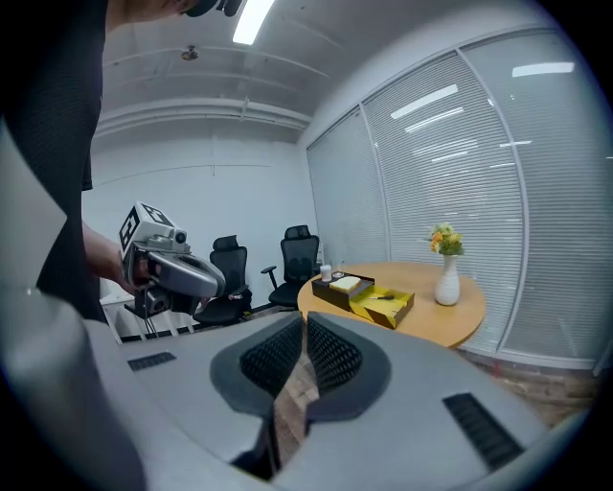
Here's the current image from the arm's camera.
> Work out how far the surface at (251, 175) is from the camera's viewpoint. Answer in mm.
1862
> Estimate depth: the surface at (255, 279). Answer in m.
1.904
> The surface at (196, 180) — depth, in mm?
1530
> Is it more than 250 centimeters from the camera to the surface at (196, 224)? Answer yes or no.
no
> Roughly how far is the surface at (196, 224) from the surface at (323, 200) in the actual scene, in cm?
169.7
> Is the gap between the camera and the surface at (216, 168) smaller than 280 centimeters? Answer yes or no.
yes
